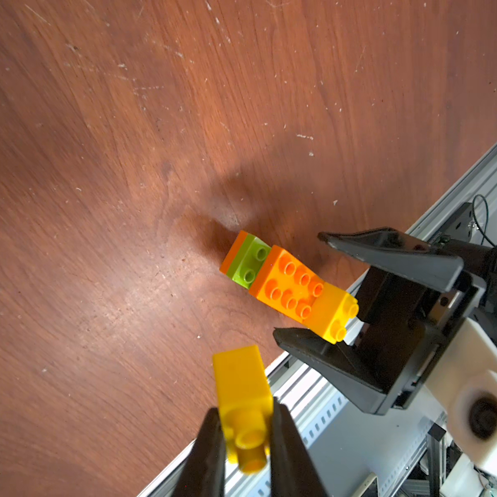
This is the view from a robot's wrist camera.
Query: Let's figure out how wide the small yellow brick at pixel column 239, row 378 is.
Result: Approximately 1.4 cm
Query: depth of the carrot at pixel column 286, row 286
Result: Approximately 17.6 cm
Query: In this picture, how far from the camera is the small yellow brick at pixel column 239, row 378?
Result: Approximately 7.7 cm
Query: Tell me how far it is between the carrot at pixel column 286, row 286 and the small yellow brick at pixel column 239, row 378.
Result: Approximately 10.4 cm
